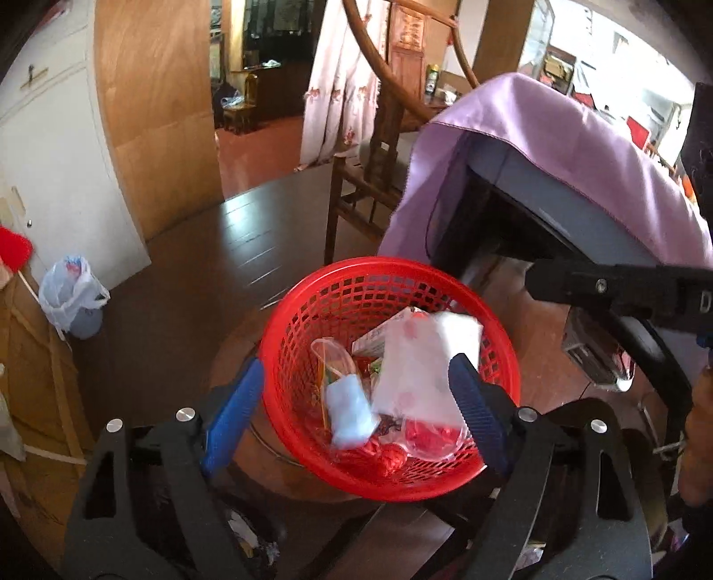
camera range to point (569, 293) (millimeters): 92
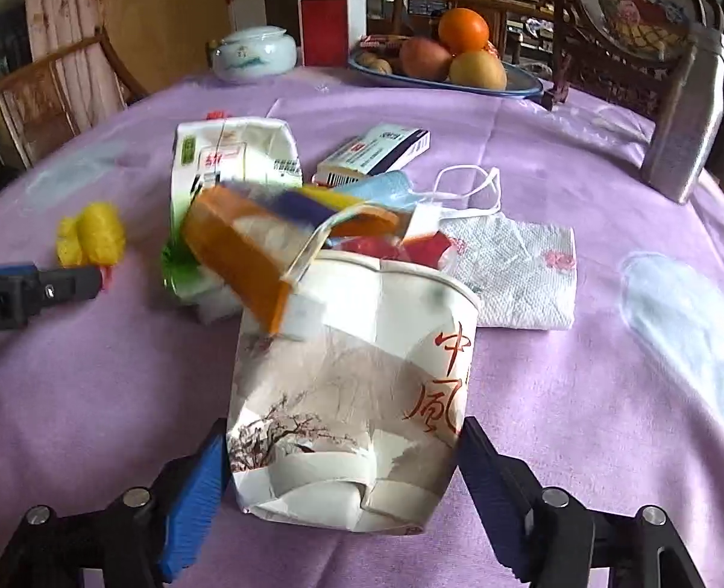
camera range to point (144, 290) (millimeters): 179
